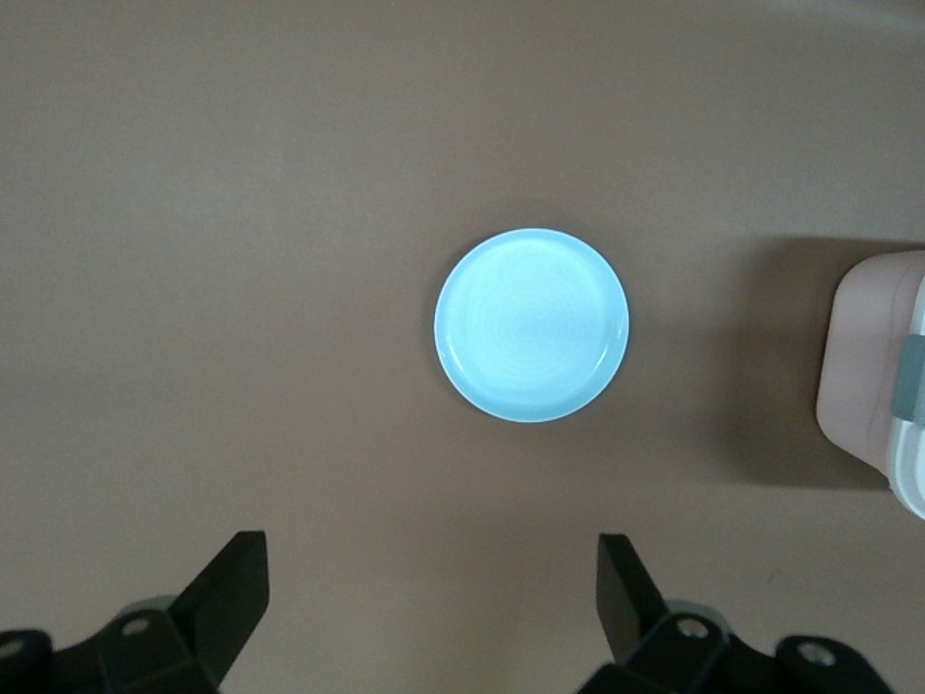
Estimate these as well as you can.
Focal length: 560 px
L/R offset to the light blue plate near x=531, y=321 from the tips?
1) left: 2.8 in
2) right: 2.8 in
2
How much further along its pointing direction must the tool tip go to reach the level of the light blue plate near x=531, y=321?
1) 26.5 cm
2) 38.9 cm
2
